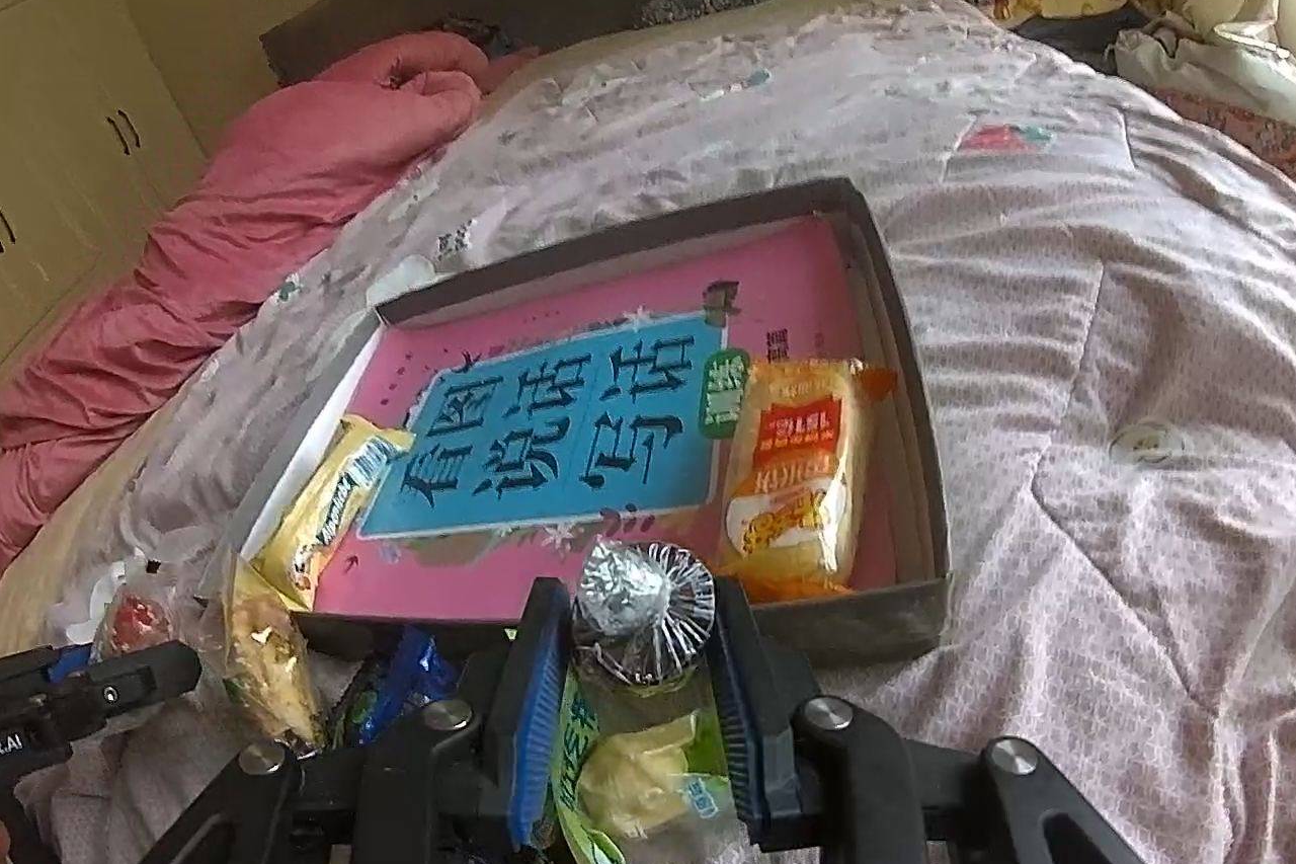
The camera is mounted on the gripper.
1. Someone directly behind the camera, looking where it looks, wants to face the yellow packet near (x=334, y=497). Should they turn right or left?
left
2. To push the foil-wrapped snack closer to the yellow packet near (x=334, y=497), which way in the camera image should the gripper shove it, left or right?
left
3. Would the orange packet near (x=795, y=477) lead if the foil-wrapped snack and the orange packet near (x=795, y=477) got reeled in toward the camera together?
no
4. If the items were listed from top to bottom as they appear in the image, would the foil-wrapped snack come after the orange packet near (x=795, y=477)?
yes
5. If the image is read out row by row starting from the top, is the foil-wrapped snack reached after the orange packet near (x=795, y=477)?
yes
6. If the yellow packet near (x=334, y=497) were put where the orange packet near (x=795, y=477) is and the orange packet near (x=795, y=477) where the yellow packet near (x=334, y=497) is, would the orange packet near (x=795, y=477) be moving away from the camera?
yes
